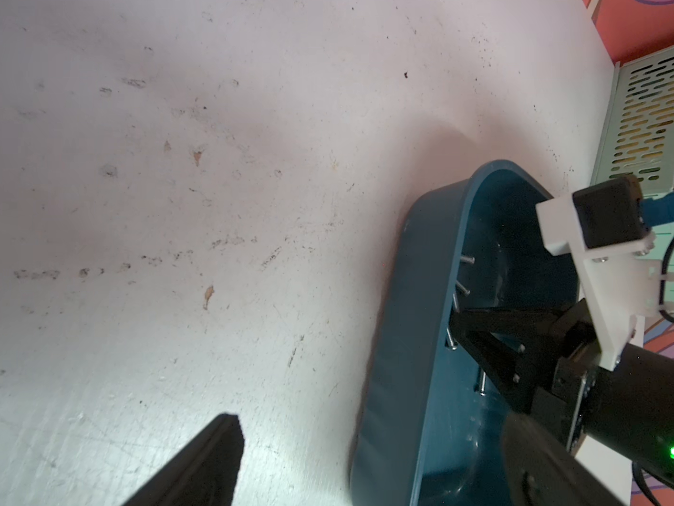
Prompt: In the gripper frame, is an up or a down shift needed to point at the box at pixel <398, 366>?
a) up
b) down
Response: b)

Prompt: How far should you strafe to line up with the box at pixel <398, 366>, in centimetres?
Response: 1.8 centimetres right

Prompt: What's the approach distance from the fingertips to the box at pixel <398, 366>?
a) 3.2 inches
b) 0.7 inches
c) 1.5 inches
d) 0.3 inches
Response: a)

